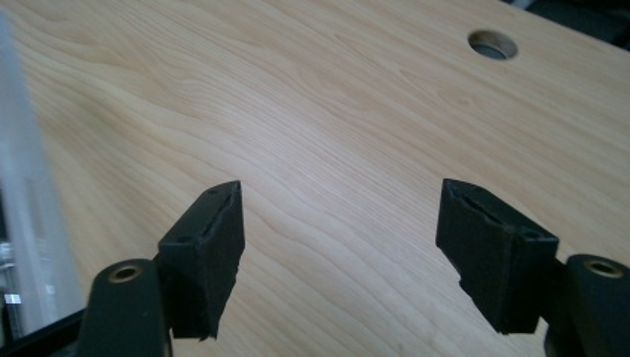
**Question:** I'd like the distance from the camera to the case seen at (26,185). [centimeters]
**Answer:** The depth is 21.1 centimetres.

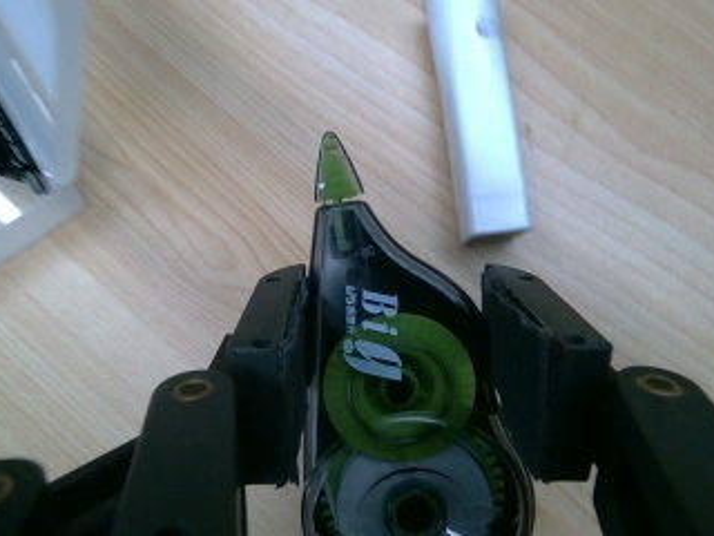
**Question:** I'd like the distance from the camera to the slim white bar seen at (478,123). [centimeters]
**Answer:** The depth is 15.4 centimetres.

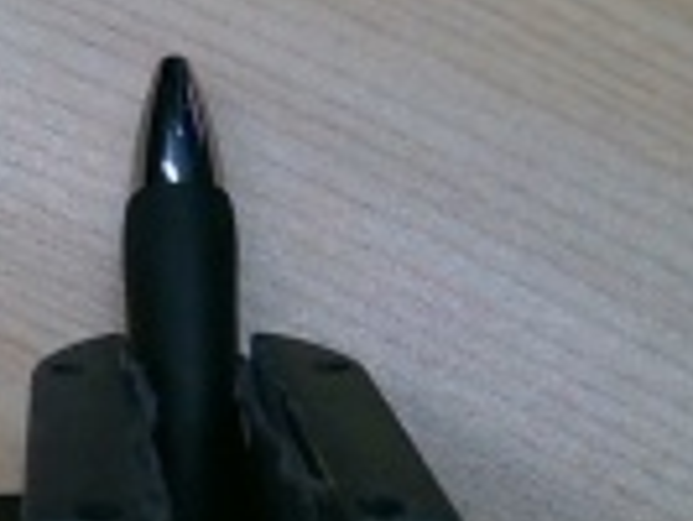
**Question:** I'd like the distance from the camera to point (341,49). [centimeters]
**Answer:** The depth is 13.4 centimetres.

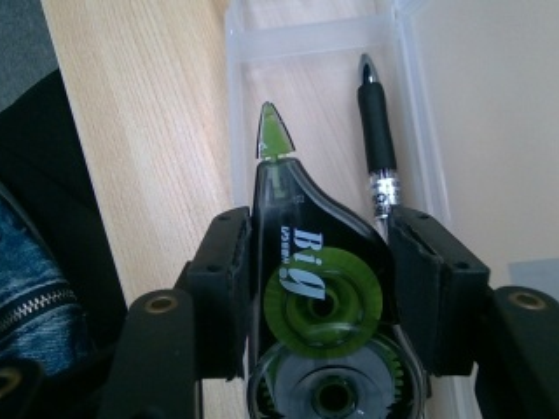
**Question:** I'd like the distance from the camera to point (495,281). [centimeters]
**Answer:** The depth is 14.7 centimetres.

